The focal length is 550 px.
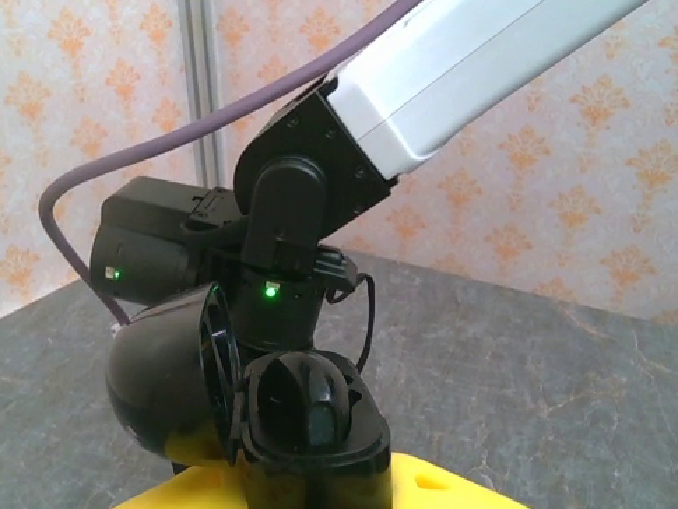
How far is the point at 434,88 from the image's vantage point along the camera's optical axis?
9.41 inches

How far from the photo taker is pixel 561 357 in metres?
0.560

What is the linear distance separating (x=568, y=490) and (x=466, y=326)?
224 millimetres

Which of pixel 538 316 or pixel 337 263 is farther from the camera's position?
pixel 538 316

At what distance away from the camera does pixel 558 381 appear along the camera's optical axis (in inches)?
20.73

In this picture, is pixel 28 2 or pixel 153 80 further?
pixel 153 80

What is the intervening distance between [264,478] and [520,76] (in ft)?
0.709

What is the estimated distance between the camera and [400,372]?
532mm

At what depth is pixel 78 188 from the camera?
2.317 ft

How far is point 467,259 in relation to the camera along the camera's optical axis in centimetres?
76.5

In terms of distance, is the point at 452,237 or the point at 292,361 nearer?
the point at 292,361

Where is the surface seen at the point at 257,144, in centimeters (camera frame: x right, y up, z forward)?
(-3.7, 4.9, 24.8)

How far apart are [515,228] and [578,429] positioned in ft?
1.021

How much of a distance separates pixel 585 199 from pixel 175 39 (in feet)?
1.972

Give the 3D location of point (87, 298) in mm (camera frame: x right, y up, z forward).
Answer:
(-304, -53, 646)

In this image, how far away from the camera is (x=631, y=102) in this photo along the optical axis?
2.005ft

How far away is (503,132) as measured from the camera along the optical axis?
68.3 cm

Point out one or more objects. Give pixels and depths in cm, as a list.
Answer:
- black charging case (308,471): 6.4 cm
